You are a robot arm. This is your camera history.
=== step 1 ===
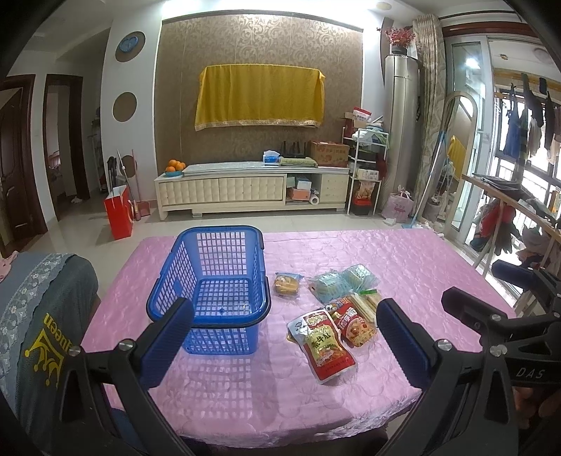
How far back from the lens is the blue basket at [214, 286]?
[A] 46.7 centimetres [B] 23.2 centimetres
A
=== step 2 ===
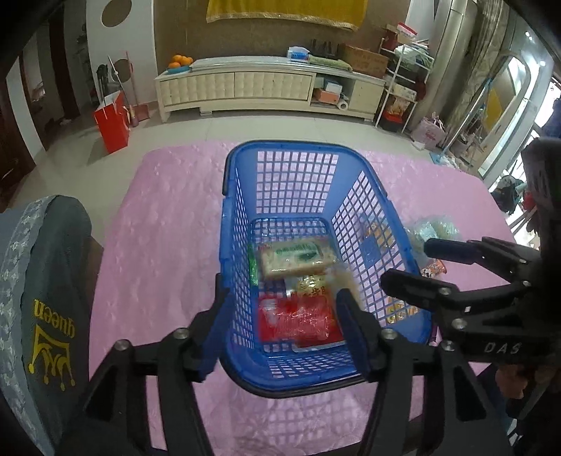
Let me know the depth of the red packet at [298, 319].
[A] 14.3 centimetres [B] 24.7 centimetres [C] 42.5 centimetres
B
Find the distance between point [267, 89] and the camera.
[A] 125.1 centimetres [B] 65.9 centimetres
A
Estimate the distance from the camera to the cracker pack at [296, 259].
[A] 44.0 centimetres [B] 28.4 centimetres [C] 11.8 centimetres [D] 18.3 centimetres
B
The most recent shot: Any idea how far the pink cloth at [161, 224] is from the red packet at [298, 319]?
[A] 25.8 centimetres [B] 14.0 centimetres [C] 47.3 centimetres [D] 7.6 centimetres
A
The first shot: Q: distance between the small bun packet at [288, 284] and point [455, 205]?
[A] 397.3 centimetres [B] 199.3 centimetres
B
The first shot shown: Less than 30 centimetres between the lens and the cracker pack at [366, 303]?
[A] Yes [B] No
B
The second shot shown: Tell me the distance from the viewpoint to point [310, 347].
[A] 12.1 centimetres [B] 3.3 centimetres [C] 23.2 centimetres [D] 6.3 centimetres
C
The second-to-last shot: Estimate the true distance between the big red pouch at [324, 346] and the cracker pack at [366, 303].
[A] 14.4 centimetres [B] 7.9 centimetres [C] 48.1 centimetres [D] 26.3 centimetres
A
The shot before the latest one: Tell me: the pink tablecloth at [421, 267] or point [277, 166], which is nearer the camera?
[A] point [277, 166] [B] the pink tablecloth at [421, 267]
B
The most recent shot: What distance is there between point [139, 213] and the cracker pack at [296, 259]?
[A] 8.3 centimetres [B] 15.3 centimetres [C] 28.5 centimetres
C
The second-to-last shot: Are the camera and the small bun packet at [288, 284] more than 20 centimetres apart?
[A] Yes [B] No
A
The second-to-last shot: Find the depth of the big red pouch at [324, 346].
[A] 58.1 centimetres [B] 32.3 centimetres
B
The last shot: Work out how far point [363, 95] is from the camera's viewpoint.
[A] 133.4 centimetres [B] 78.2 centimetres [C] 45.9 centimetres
A
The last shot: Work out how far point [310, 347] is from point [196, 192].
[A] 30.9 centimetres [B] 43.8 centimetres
A
